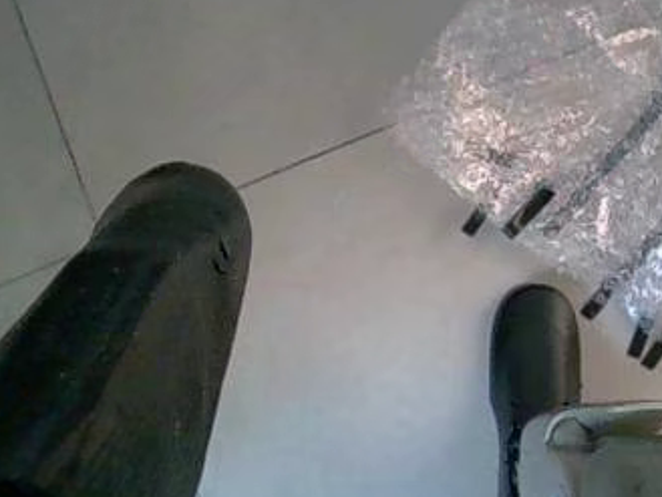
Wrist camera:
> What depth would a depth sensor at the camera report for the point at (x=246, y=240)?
107 mm
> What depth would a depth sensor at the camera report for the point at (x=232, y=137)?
701 mm
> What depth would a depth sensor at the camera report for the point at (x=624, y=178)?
601 mm
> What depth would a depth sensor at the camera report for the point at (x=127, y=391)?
70 mm
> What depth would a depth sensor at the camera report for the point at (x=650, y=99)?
590 mm
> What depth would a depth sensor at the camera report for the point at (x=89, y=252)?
82 mm
